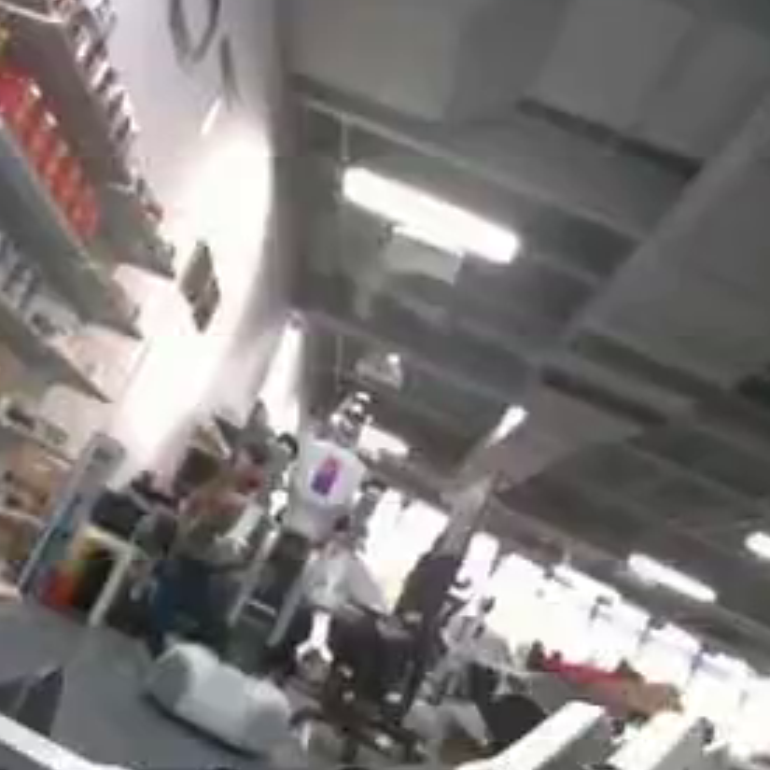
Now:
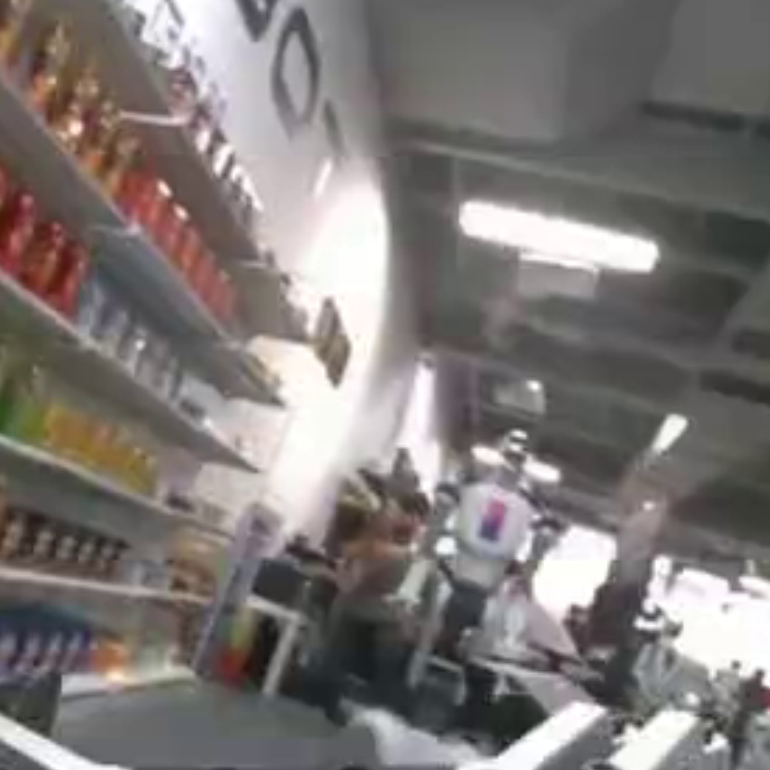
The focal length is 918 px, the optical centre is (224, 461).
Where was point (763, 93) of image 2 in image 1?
[630, 110]
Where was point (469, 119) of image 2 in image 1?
[362, 84]
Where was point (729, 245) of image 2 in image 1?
[582, 250]
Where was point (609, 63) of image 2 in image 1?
[498, 53]
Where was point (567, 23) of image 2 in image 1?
[464, 6]
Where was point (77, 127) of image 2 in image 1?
out of view
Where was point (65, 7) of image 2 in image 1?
out of view
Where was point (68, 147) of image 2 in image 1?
out of view
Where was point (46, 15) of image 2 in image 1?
out of view
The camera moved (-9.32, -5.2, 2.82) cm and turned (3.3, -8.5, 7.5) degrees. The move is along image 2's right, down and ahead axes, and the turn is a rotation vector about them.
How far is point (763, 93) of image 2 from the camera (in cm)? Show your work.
Same point in image 1: (630, 110)
Lens distortion: too large to triangulate
Estimated depth: about 413.8 cm
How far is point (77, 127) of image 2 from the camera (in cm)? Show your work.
Same point in image 1: out of view, so can't triangulate
Estimated depth: about 218.1 cm
